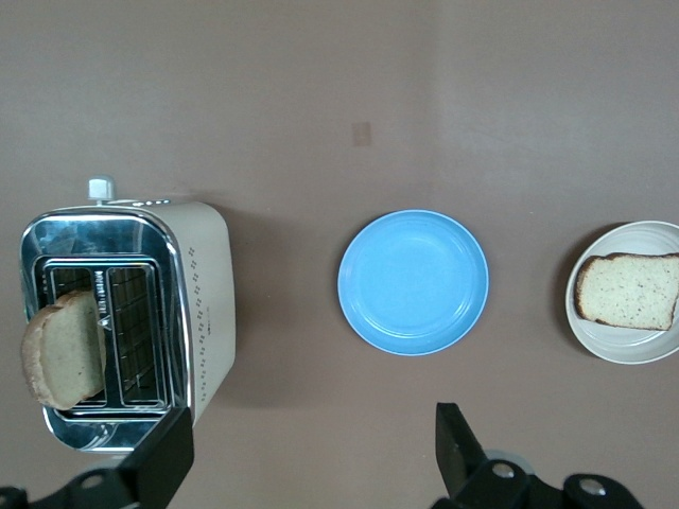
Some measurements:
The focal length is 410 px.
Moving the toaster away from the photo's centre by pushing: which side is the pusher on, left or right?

right

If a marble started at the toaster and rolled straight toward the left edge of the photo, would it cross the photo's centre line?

no

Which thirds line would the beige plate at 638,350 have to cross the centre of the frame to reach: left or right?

left

